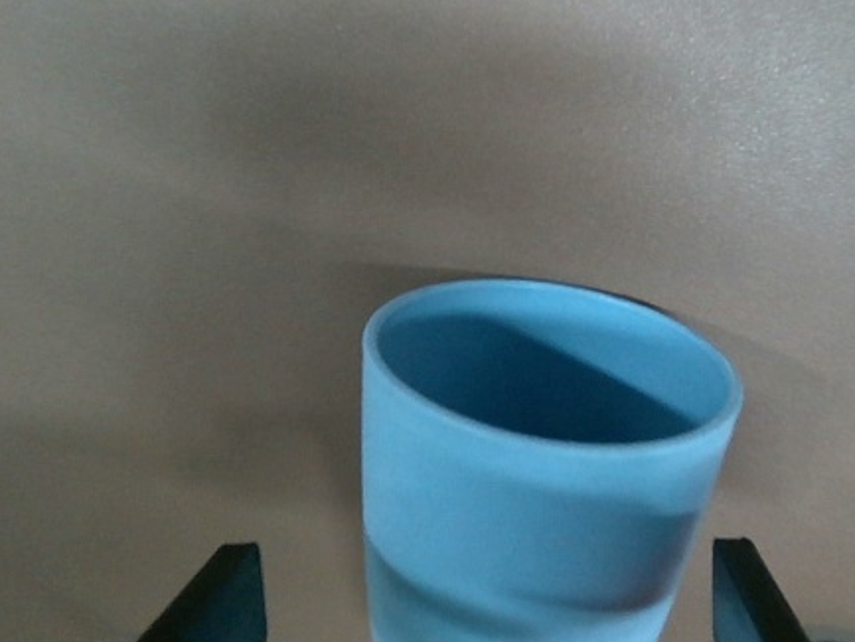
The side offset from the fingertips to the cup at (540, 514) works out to 1.1 centimetres right.
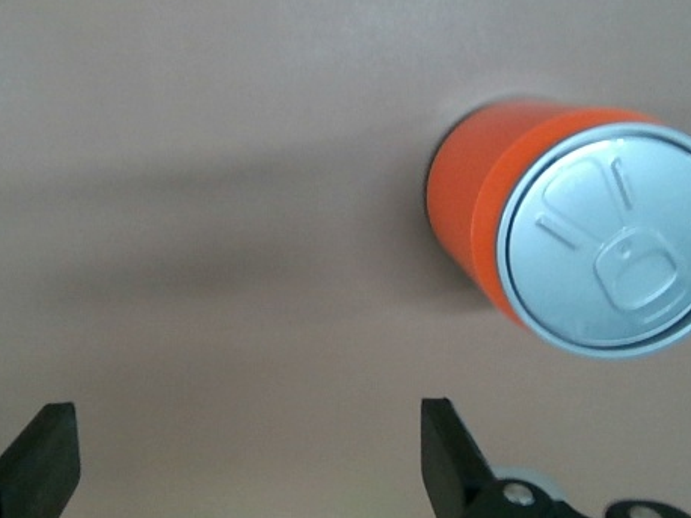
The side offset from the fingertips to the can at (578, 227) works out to 21.1 centimetres right.
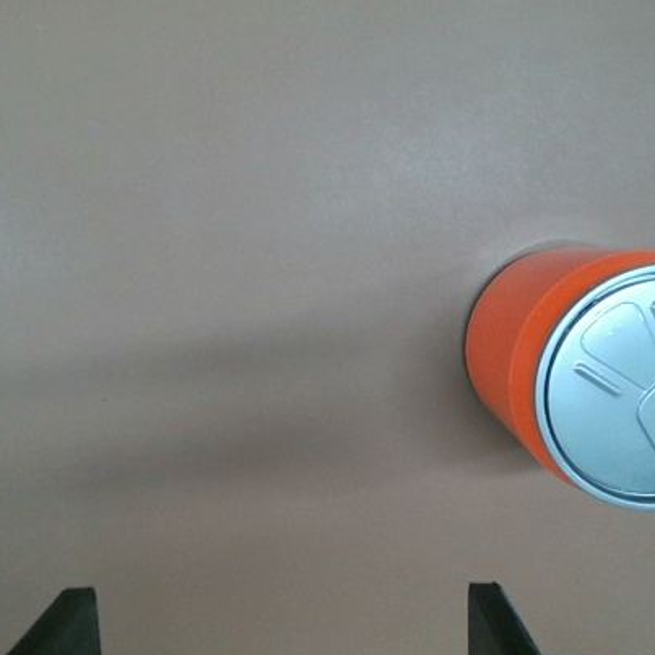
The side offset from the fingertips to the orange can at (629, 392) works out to 21.3 centimetres right.
